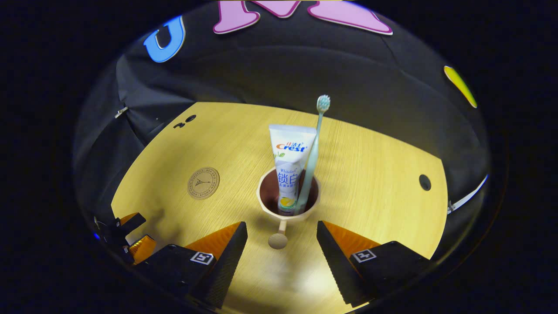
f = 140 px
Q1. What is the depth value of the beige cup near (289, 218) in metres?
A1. It's roughly 0.141 m from the lens.

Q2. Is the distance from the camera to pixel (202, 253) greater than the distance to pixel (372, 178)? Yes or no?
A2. no

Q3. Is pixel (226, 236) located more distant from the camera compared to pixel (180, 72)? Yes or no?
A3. no

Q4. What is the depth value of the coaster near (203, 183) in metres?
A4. Approximately 0.287 m.

